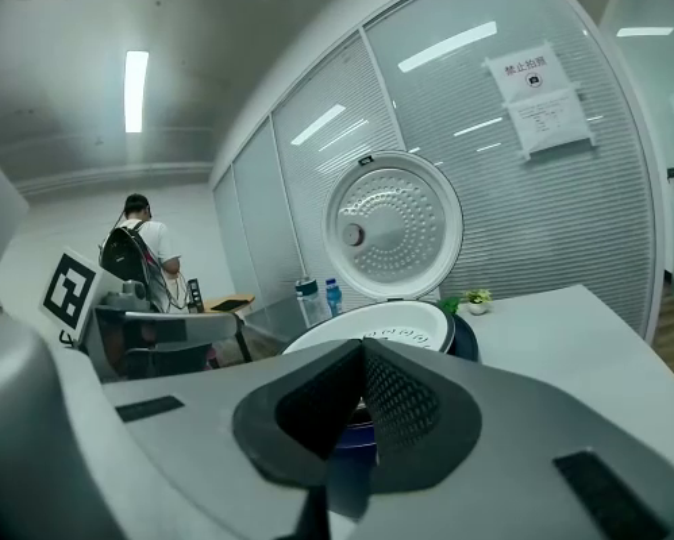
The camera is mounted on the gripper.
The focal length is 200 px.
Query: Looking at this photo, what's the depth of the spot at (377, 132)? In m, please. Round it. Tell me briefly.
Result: In camera coordinates, the spot at (377, 132) has a depth of 0.94 metres.
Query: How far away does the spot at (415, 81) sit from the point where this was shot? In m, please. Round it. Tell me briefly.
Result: The camera sees the spot at (415, 81) at a depth of 0.71 metres.
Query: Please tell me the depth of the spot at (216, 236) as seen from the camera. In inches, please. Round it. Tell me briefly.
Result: From where the picture was taken, the spot at (216, 236) is about 96 inches away.
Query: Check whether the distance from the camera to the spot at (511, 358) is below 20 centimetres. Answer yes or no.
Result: No.
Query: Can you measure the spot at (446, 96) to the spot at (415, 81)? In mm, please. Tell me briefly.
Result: A string stretched from the spot at (446, 96) to the spot at (415, 81) would measure 184 millimetres.
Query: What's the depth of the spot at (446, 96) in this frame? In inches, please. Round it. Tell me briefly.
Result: In camera coordinates, the spot at (446, 96) has a depth of 26 inches.
